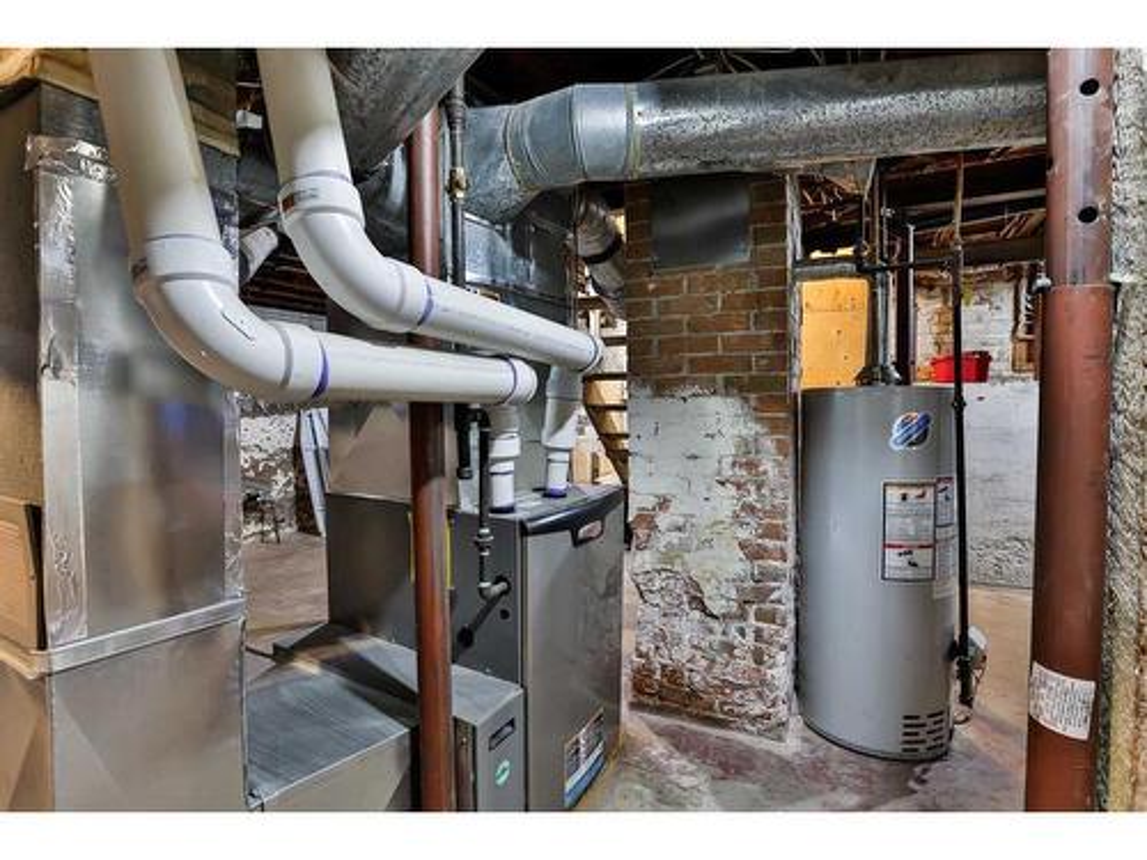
The length of the pvc pipe elbow @ x=223, y=322 is about 29 cm.
The distance between the lens and the white painted pipe @ x=209, y=269 is 90 cm.
To grasp the pvc pipe elbow @ x=223, y=322, the gripper must open about 11 cm.
Comparing how far the black pipe @ x=962, y=475 and the pvc pipe elbow @ x=223, y=322 are from the camera, the farther is the black pipe.
The estimate for the length of the black pipe @ x=962, y=475 is 135 cm.
The true width of the black pipe @ x=962, y=475 is 3 cm.
